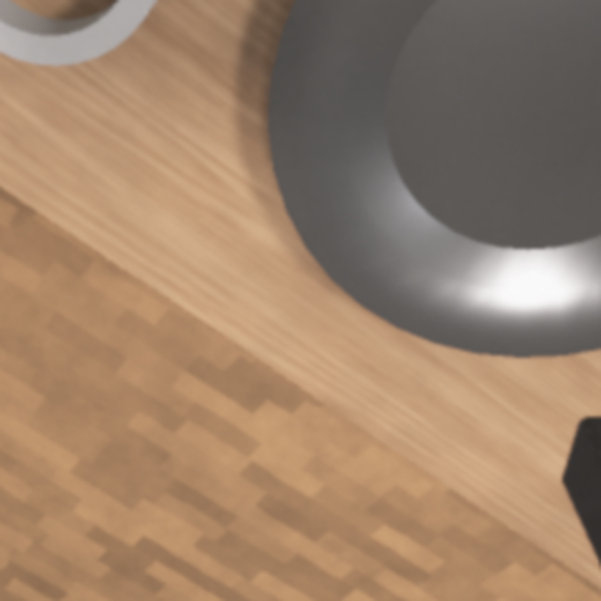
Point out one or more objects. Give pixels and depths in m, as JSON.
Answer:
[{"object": "plate", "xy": [569, 75], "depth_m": 0.390}]

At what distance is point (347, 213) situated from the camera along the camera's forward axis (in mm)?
417

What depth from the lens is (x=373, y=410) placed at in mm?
488

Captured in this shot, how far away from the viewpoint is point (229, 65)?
399 millimetres

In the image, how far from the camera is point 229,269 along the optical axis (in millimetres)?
450
